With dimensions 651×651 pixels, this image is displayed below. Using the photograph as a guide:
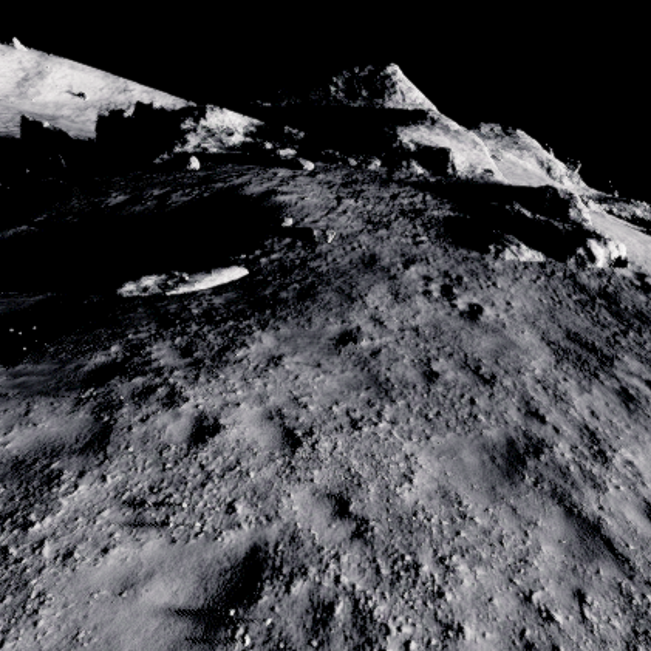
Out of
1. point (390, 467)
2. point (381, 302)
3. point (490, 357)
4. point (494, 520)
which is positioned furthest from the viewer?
point (381, 302)

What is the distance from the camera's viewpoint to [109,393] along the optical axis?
681 cm

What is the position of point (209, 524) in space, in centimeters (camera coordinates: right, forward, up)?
(-109, 480, -194)

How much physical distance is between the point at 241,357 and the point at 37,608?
4899mm

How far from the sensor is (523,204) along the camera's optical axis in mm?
24022

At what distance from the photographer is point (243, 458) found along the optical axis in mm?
5854

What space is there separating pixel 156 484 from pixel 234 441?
112cm

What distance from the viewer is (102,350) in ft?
26.3

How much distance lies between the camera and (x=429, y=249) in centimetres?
1677

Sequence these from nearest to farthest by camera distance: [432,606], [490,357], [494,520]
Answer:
[432,606], [494,520], [490,357]

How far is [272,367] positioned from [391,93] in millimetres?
43700

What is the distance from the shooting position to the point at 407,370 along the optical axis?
8.78 m

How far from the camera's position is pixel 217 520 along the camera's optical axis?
487 cm

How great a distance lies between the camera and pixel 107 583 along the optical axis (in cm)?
408

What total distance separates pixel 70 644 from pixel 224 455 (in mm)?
2470

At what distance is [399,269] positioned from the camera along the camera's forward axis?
47.0ft

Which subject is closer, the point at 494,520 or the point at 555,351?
the point at 494,520

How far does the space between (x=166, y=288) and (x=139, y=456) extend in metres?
6.23

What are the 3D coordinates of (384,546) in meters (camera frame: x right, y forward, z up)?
(0.60, 4.77, -2.23)

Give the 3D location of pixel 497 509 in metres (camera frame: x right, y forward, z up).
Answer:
(2.05, 5.52, -2.19)

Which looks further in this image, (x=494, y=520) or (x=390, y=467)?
(x=390, y=467)

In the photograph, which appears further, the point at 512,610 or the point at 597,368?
the point at 597,368

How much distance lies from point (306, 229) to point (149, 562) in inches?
499
